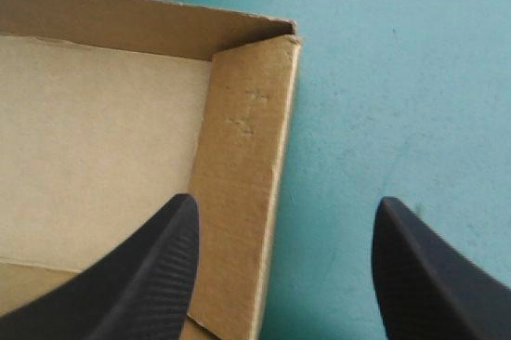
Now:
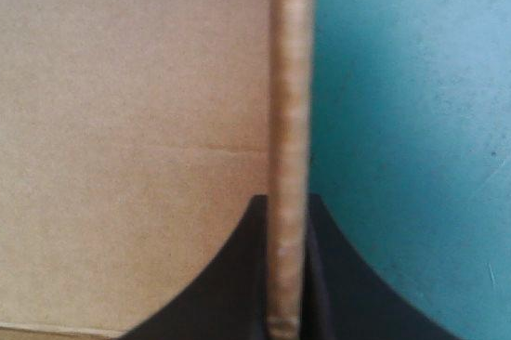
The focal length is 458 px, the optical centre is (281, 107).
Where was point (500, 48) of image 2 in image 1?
hidden
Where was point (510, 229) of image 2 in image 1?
[301, 170]
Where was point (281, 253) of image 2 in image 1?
moved
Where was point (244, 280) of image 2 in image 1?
on the gripper
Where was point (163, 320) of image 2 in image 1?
on the gripper
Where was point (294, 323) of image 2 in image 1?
moved
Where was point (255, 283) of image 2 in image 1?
on the gripper
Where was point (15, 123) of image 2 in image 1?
out of view
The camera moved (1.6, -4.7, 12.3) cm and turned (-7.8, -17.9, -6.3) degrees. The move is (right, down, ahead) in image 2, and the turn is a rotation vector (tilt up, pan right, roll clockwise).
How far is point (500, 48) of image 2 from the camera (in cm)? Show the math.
Same point in image 1: hidden, so can't triangulate
Estimated depth ~ 21.9 cm
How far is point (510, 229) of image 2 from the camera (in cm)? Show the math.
Same point in image 1: (301, 170)
Lens distortion: small
Without the rotation = (301, 170) rotated by (7.8, 17.9, 6.3) degrees = (446, 119)
Shift in y = 119 - 229 = -110 px
Pixels from centre = 119 - 107 = 12 px
Depth = (focal length * move down - pixels from centre * move ahead) / shift = (458 * (-4.7) - 12 * 12.3) / (-110) = (-2152.6 - 147.6) / (-110) = -2300.2 / (-110) = 20.9 cm
